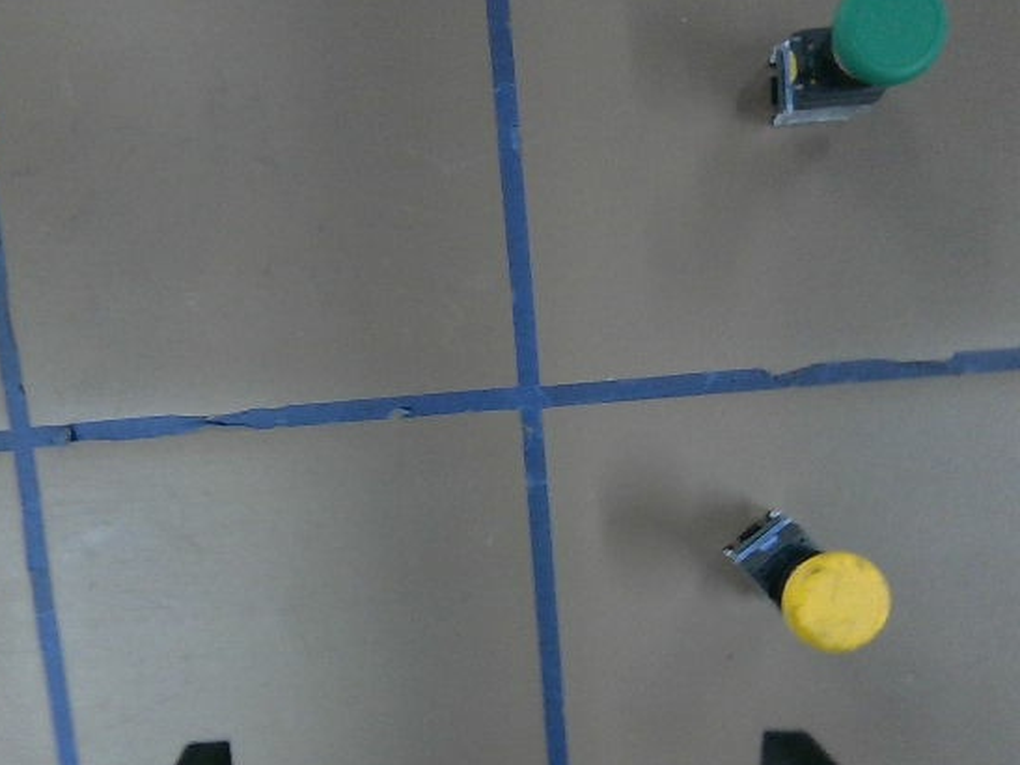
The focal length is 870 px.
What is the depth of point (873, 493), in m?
0.39
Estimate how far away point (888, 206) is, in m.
0.38
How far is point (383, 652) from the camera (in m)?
0.41
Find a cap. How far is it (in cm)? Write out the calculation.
Location: (836, 601)
Edges: (800, 564), (874, 638)
Apparent size = √((874 - 800)² + (638 - 564)²) = 105 px
Physical size ≈ 3.8 cm
Distance = focal length × physical size / apparent size = 870 × 3.8 / 105 = 31.5 cm
